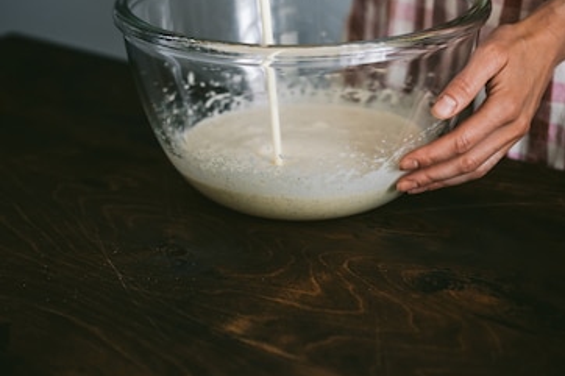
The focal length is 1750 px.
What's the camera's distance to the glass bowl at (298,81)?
118.6 centimetres
